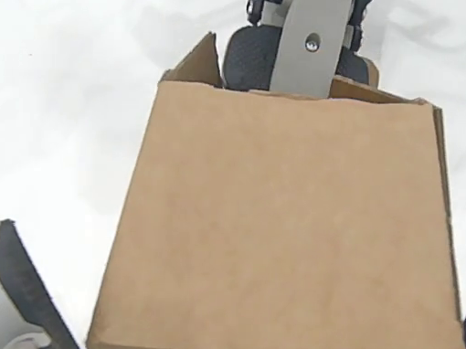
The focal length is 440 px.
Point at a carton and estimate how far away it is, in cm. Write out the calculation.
Position in the image: (278, 258)
Edge pixels: (117, 228), (453, 263)
Span in pixels = √((453 − 117)² + (263 − 228)²) = 338 px
True span ≈ 8.1 cm
Distance = focal length × true span / span in pixels = 440 × 8.1 / 338 = 10.5 cm
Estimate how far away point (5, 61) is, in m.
0.25
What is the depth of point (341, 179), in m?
0.11
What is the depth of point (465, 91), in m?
0.24
